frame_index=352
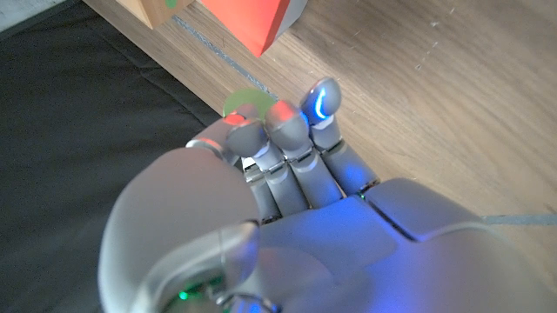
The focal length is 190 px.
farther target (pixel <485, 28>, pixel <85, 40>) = pixel <85, 40>
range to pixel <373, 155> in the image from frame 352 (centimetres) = 33.3
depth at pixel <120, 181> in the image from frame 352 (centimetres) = 53.6
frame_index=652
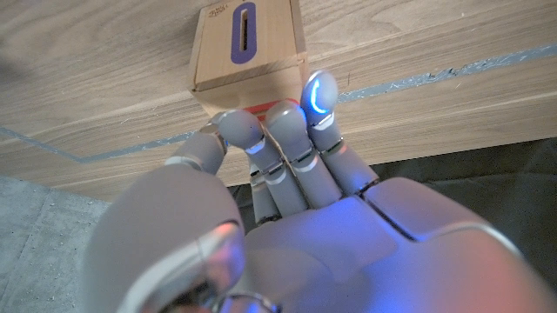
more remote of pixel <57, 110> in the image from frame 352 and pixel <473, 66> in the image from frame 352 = pixel <57, 110> in the image from frame 352
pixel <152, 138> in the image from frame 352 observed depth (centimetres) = 58.0
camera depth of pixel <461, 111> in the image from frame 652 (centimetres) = 30.7
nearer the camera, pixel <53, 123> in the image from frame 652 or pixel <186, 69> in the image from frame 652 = pixel <186, 69> in the image from frame 652
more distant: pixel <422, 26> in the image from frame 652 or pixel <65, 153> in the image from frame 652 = pixel <65, 153> in the image from frame 652
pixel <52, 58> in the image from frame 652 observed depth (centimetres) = 18.4
